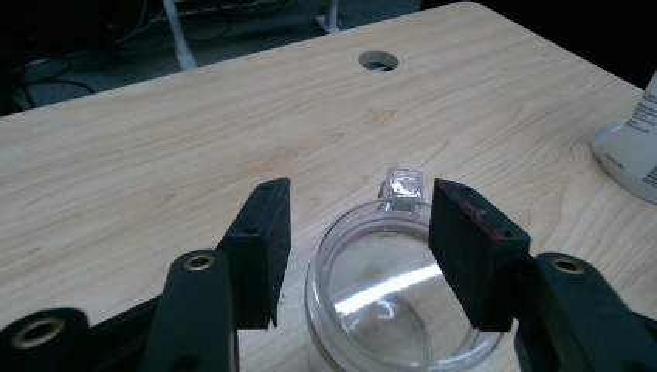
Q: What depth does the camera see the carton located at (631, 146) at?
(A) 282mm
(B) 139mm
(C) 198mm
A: (A)
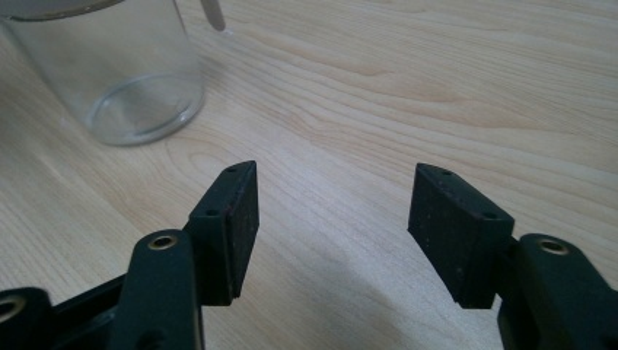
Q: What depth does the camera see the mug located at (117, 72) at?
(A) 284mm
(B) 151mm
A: (B)
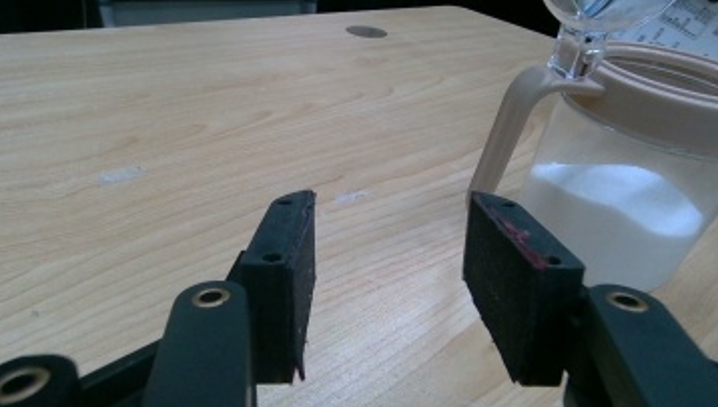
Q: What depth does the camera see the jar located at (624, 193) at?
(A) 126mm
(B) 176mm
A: (B)
